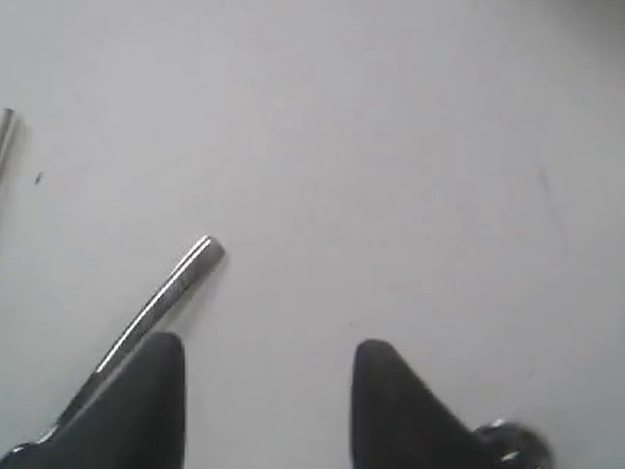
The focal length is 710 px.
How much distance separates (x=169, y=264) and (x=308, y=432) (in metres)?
0.090

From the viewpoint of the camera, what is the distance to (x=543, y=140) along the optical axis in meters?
0.290

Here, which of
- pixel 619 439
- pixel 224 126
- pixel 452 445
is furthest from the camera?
pixel 224 126

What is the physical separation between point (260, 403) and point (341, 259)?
66 millimetres

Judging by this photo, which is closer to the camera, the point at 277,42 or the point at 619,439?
the point at 619,439

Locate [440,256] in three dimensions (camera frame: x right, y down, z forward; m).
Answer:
(0.051, 0.009, 0.285)

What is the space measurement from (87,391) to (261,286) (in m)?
0.086

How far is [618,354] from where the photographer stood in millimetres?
269

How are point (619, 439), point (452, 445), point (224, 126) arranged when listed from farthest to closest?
point (224, 126) > point (619, 439) > point (452, 445)

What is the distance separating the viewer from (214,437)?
282 mm

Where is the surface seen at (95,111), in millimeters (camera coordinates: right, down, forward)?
(-98, -55, 317)

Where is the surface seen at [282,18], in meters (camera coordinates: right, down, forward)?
(-0.014, -0.096, 0.316)

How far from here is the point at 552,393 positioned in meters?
0.269

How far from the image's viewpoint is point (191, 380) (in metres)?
0.288

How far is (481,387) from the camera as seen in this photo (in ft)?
0.894

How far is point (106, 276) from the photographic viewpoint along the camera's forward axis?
30.1 centimetres

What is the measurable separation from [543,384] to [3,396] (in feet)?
0.719

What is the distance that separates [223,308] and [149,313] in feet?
0.104

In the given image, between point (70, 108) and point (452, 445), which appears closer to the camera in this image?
point (452, 445)

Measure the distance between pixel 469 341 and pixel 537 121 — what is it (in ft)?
0.302

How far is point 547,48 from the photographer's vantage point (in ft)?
0.979

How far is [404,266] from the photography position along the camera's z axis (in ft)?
0.939
